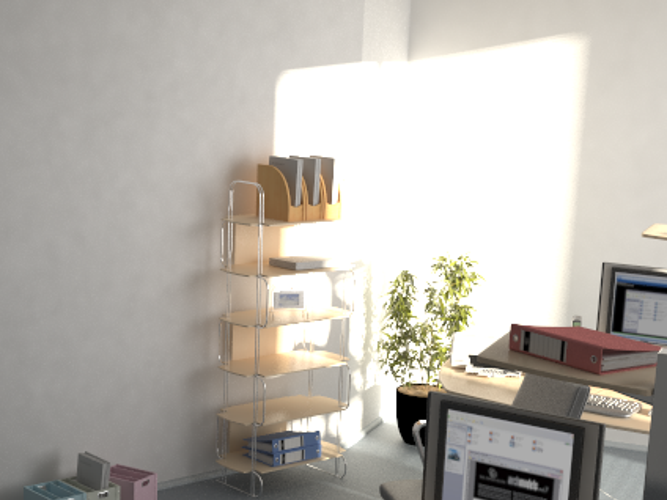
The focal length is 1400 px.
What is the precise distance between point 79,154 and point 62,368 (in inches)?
39.4

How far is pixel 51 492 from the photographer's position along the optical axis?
6.42 m

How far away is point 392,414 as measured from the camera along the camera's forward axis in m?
8.57

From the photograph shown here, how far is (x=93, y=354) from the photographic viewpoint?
6629mm

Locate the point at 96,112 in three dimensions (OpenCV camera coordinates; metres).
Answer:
(-1.09, -0.63, 6.47)

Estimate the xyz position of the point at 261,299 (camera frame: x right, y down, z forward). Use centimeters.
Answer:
(-38, 26, 731)

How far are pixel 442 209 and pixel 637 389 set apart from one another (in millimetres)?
5020

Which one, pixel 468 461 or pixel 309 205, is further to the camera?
pixel 309 205

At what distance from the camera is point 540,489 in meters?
3.73

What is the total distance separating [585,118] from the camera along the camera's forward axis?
7976 millimetres

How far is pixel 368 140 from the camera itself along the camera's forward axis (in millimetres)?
7784

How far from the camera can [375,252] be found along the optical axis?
8.07 m

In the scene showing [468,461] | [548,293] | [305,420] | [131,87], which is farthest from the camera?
[548,293]

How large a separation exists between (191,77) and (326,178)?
846 millimetres

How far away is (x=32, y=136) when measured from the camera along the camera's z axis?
246 inches

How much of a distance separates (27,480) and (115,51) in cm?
204

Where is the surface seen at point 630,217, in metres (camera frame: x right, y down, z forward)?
(1.67, -0.17, 7.95)

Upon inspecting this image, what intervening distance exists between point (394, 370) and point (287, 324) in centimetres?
122

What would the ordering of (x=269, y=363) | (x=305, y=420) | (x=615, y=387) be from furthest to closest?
(x=305, y=420) > (x=269, y=363) > (x=615, y=387)

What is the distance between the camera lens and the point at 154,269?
6.81 metres

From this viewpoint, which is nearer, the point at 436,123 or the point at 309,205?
the point at 309,205

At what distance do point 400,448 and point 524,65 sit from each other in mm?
2284

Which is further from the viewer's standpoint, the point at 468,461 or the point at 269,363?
the point at 269,363
